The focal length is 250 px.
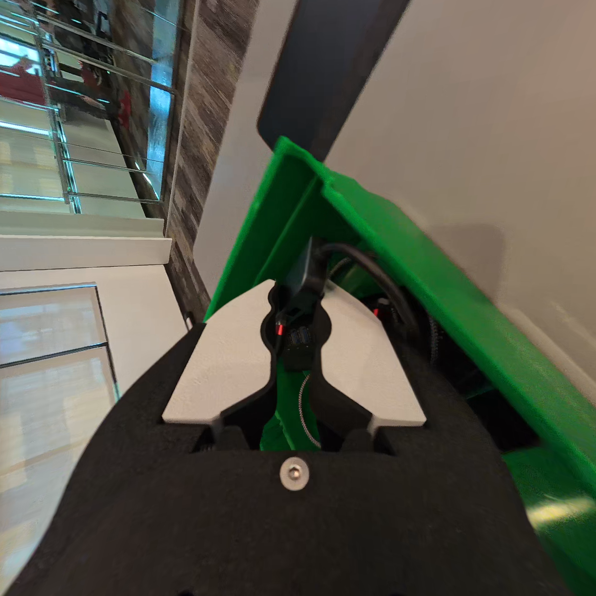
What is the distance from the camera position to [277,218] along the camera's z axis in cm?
14.6

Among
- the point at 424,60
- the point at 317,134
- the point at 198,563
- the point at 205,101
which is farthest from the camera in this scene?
the point at 205,101

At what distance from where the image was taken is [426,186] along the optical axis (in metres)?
0.163

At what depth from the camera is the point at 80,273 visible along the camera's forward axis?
2.610m

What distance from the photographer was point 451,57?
0.144m

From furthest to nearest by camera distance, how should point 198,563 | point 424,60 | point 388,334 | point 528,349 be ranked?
point 424,60 > point 528,349 > point 388,334 > point 198,563

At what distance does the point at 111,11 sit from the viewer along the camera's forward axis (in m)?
3.505

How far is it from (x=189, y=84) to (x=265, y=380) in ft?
8.947

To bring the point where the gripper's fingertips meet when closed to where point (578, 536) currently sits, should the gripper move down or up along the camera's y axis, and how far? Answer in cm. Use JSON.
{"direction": "down", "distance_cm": 13.4}

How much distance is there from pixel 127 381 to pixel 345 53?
2.720 m

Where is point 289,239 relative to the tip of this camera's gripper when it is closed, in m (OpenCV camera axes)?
(-0.004, -0.030, 0.019)

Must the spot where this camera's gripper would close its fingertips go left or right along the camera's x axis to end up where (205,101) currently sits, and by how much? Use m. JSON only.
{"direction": "left", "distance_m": 0.687}

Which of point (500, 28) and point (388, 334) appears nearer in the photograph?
point (388, 334)

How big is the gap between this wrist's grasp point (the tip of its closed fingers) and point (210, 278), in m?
0.331

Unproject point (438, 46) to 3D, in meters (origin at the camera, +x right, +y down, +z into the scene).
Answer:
(0.083, -0.149, 0.148)

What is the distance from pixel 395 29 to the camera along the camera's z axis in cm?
16.3

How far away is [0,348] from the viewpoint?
2021 millimetres

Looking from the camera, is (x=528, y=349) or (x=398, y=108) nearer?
(x=528, y=349)

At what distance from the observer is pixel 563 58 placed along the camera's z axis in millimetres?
113

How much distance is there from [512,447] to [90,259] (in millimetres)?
3401

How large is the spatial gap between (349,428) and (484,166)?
159mm

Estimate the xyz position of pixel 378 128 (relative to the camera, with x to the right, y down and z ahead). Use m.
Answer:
(0.058, -0.123, 0.181)

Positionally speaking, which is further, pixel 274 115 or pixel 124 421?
pixel 274 115

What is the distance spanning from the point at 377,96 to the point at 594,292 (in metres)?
0.174

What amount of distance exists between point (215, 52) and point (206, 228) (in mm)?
1973

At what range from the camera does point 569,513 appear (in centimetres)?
13.3

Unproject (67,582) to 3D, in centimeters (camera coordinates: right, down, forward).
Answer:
(-3.4, 4.2, 3.7)
